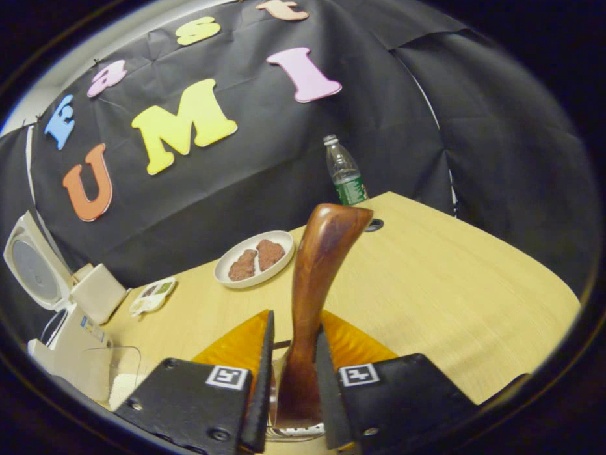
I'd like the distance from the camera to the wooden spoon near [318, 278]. About 9.5 cm
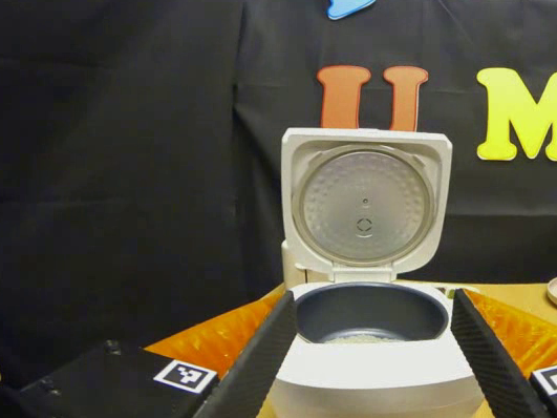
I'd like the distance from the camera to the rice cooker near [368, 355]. About 25.0 cm
